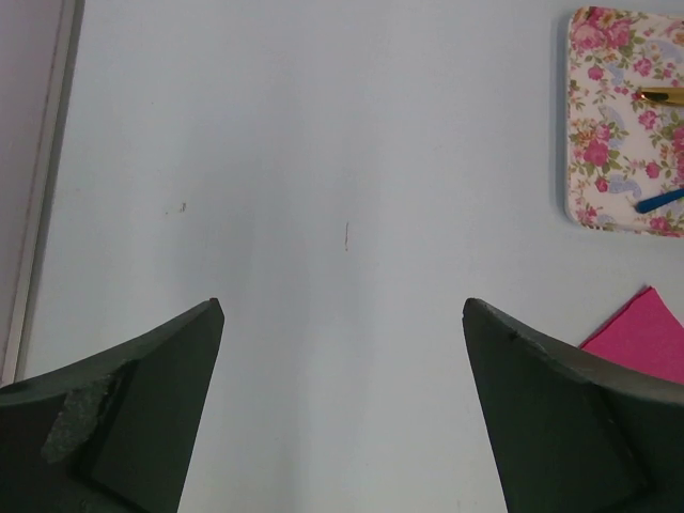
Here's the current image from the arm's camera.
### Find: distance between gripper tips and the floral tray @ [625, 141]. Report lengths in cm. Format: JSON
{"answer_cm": 38.3}

